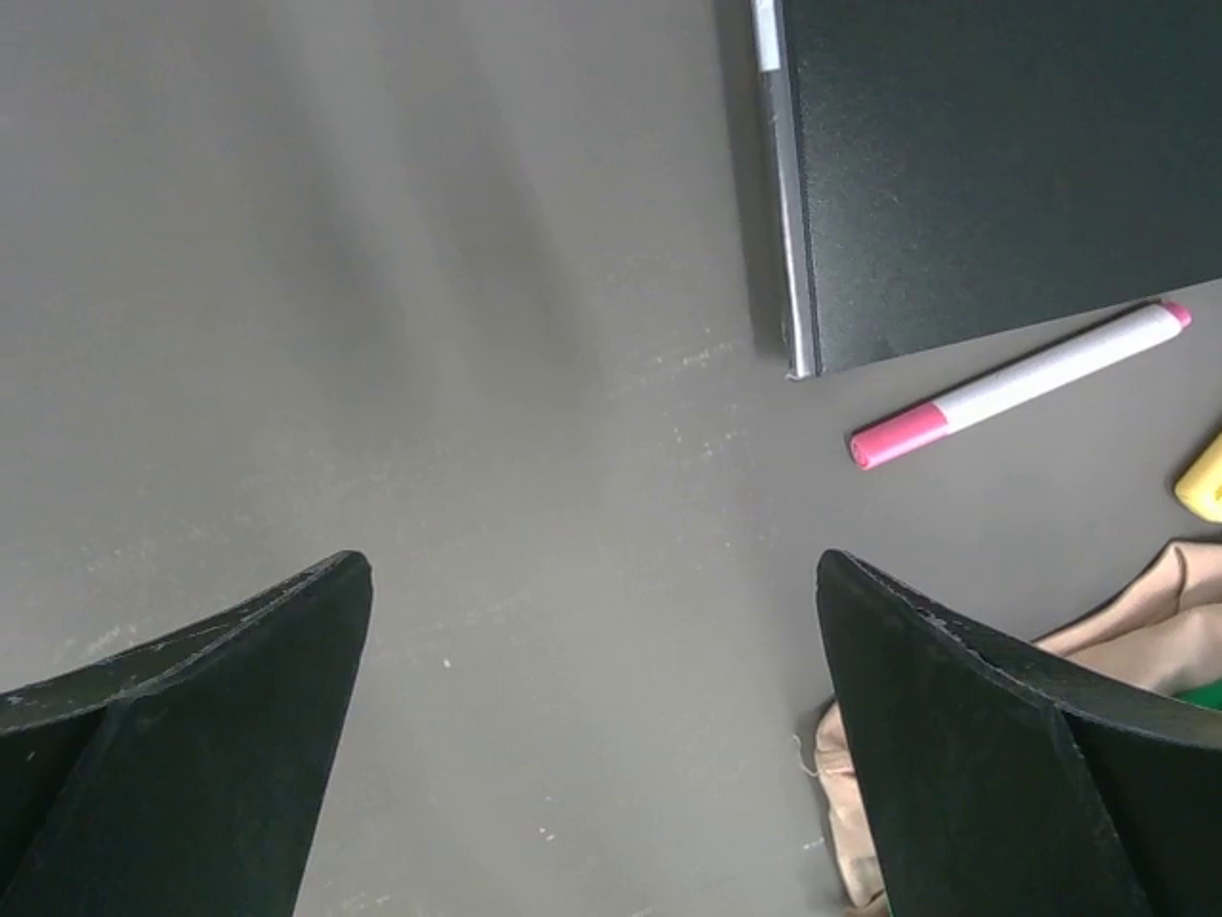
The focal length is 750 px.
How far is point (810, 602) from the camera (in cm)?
27.6
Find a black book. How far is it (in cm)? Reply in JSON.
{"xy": [993, 172], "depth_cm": 21.5}
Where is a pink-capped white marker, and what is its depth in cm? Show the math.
Position in the image: (1022, 383)
Edges: (853, 453), (1184, 310)
Size in pixels = sqrt((1184 - 853)^2 + (453 - 310)^2) = 361 px
Actual size: about 12.8 cm
Depth = focal length * actual size / size in pixels = 750 * 12.8 / 361 = 26.6 cm
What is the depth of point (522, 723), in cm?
27.0
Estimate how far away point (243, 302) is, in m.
0.208
